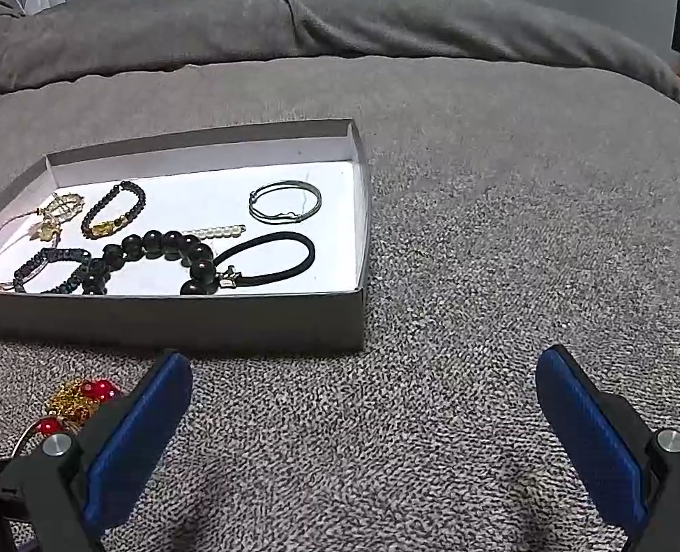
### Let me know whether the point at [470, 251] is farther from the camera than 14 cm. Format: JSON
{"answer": true}

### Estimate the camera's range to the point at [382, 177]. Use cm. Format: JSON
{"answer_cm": 31.4}

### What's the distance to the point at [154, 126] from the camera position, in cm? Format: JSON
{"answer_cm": 43.8}

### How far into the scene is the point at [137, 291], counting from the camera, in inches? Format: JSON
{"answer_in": 8.9}

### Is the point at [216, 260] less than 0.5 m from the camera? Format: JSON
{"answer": true}

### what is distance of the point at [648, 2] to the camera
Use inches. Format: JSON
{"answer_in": 45.8}

